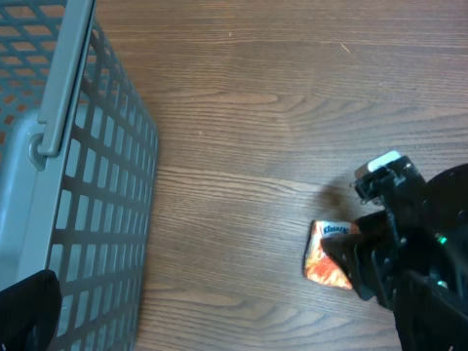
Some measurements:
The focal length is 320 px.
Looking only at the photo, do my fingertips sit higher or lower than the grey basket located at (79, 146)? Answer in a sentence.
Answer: In the photo, the fingertips appear lower than the grey basket located at (79, 146).
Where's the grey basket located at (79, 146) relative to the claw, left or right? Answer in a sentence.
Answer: From the hand's current position, the grey basket is to the left.
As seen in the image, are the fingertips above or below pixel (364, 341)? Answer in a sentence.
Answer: The fingertips appear above pixel (364, 341) in the image.
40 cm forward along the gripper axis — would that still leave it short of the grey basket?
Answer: Nope
